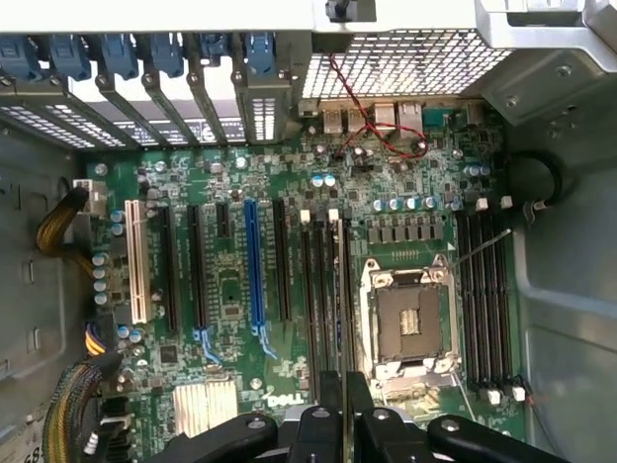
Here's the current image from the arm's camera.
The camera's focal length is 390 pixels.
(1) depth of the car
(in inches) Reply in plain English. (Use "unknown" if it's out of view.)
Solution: unknown
